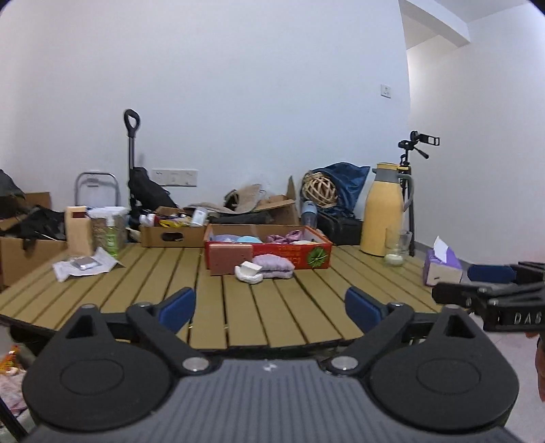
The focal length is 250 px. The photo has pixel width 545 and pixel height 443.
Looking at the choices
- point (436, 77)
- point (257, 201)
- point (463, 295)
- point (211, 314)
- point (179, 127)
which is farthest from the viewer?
point (436, 77)

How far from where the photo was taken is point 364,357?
0.204 ft

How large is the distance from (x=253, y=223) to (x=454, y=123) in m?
2.345

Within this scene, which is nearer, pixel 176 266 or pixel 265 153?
pixel 176 266

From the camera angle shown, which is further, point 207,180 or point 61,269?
point 207,180

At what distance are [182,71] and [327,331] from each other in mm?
1396

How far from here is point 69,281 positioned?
43.0 cm

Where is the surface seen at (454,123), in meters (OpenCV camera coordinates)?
(1.807, -1.024, 1.873)

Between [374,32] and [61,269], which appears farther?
[374,32]

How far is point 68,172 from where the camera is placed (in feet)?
3.615

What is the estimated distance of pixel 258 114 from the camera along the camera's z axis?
1.284 metres

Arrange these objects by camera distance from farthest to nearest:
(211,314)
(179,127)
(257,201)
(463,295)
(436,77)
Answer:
(436,77) > (179,127) > (257,201) > (211,314) > (463,295)

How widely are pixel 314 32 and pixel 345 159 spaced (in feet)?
2.779

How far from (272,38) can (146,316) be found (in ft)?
5.218

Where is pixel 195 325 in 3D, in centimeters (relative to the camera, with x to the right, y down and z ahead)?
(-11.9, 15.3, 36.8)

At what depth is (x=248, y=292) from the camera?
500mm

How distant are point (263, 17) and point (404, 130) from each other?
1177 millimetres

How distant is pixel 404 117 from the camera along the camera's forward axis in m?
1.462

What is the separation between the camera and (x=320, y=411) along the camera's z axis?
0.043 metres

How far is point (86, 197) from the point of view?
1.158m

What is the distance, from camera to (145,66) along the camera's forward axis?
108.3cm

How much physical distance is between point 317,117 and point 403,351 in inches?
57.84

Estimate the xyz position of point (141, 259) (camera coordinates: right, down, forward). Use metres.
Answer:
(-0.352, 0.087, 0.624)
